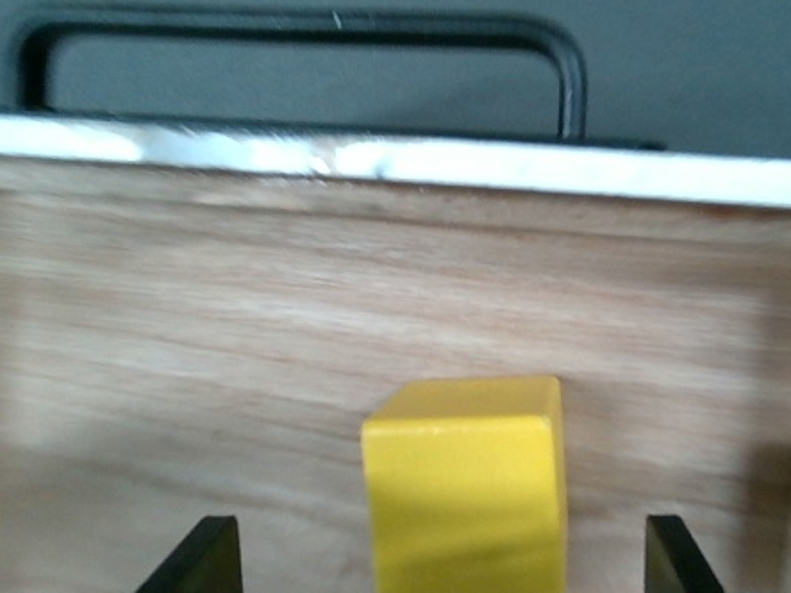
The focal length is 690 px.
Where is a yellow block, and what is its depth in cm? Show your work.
Location: (466, 488)
Edge pixels: (368, 496), (564, 488)
Size in the image = √((564 − 368)² + (496 − 488)²) = 196 px
True size ≈ 4.7 cm
Depth = focal length × true size / size in the image = 690 × 4.7 / 196 = 16.5 cm
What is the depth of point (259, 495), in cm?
23.5
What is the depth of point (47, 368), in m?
0.24
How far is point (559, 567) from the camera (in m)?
0.16
